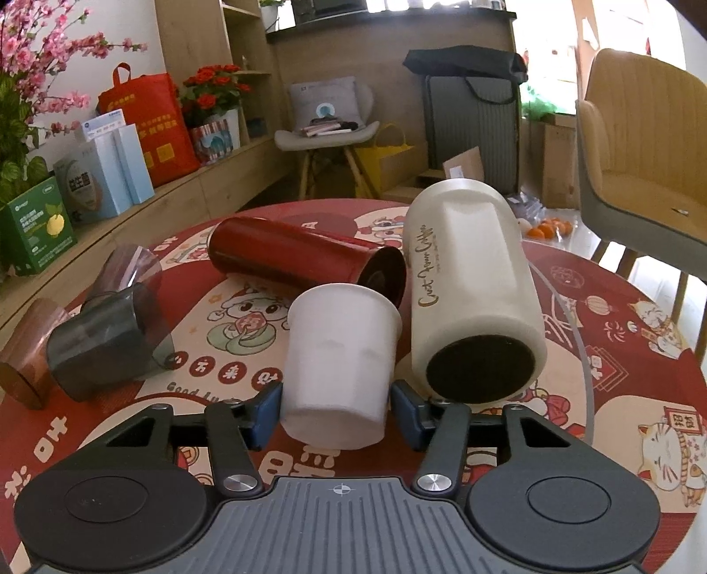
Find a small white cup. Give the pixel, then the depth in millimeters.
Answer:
(338,367), 140 millimeters

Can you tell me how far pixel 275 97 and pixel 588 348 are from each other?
1916 mm

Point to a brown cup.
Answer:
(22, 358)

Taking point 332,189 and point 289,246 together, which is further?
point 332,189

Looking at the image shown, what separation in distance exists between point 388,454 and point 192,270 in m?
0.318

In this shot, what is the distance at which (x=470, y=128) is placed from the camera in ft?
4.295

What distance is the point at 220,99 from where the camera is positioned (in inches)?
42.38

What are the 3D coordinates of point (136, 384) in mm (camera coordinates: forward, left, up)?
(217, 161, -60)

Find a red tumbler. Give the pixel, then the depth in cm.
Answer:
[301, 261], 23.1 cm

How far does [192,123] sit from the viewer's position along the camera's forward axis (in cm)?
108.0

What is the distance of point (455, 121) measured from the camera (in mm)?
1316

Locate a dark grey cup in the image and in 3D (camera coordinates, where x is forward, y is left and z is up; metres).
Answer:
(106,340), at (0.183, 0.162, -0.022)

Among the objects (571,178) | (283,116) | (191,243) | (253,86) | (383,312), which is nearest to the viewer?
(383,312)

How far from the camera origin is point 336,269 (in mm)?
208

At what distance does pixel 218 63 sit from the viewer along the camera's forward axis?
112.2 cm

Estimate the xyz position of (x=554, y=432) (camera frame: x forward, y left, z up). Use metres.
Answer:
(0.069, -0.056, -0.033)

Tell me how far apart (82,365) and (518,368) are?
275 mm

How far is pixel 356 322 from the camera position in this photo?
0.151 metres

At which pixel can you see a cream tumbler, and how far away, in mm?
[469,292], 143 mm

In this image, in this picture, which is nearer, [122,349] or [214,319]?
[122,349]

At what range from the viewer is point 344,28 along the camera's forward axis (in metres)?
1.312

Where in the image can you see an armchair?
[641, 146]

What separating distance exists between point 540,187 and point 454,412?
1.851 metres
